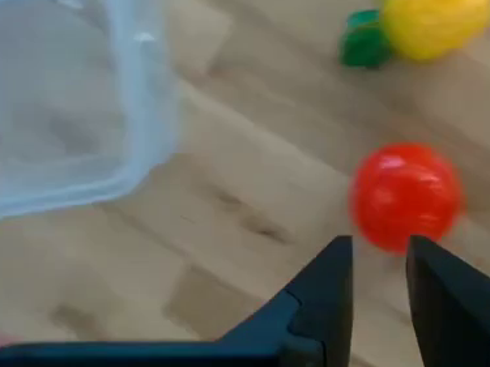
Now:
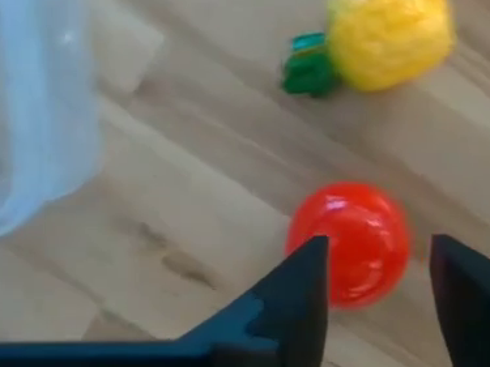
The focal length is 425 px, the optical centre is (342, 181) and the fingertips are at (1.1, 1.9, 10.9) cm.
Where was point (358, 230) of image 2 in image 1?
[412, 186]
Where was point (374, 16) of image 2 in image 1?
out of view
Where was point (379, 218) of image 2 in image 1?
[431, 174]
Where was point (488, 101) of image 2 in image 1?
out of view
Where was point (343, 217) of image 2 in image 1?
[398, 175]
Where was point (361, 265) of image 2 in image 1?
[416, 216]
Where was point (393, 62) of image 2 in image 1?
[443, 31]
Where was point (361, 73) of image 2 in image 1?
[413, 44]
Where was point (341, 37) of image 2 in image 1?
[396, 11]
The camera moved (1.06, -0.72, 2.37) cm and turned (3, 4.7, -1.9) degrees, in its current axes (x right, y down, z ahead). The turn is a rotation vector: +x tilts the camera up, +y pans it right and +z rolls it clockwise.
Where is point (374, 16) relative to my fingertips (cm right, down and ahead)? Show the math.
In image 1: out of view, so can't triangulate
Depth by eye ≈ 16.2 cm
Right of the camera = (x - centre x) × depth / focal length = (374 - 342) × 16.2 / 425 = 1.2 cm
Down from the camera = (y - centre y) × depth / focal length = (16 - 181) × 16.2 / 425 = -6.3 cm
From the fingertips = (right, down, depth) - fingertips = (1.2, -6.3, 16.2) - (1.1, 1.9, 10.9) = (0.1, -8.2, 5.3) cm
Is that point where the fingertips would close? no
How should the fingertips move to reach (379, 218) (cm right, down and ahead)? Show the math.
In image 1: (431, 174)
Lens distortion: small
Without the rotation = (431, 174) rotated by (-3, -4.7, 1.9) degrees = (395, 199)
Parallax in y = 199 - 218 = -19 px
Pixels from centre = 199 - 181 = 18 px
Depth = (focal length × move down - pixels from centre × move ahead) / parallax = (425 × (-0.72) - 18 × 2.37) / (-19) = (-306 - 42.66) / (-19) = -348.66 / (-19) = 18.4 cm
Right of the camera = (x - centre x) × depth / focal length = (379 - 342) × 18.4 / 425 = 1.6 cm
Down from the camera = (y - centre y) × depth / focal length = (218 - 181) × 18.4 / 425 = 1.6 cm
From the fingertips = (right, down, depth) - fingertips = (1.6, 1.6, 18.4) - (1.1, 1.9, 10.9) = (0.5, -0.3, 7.5) cm
Is that point where the fingertips would close? no
